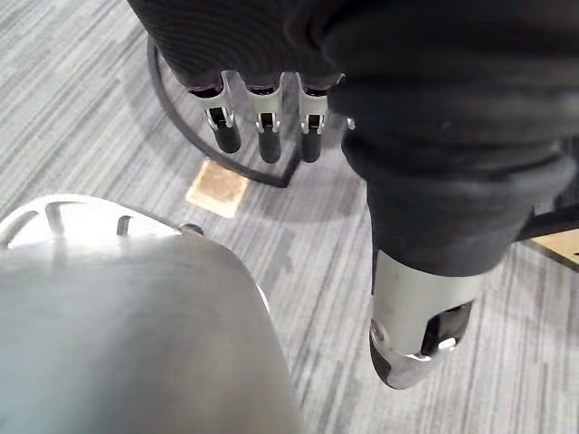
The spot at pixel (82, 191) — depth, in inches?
21.9
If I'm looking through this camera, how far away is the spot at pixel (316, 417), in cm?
54.3
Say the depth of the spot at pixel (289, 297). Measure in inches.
23.3
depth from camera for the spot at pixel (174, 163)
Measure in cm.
61.1
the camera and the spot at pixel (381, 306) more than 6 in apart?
no
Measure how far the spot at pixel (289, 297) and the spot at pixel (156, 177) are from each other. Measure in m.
0.389
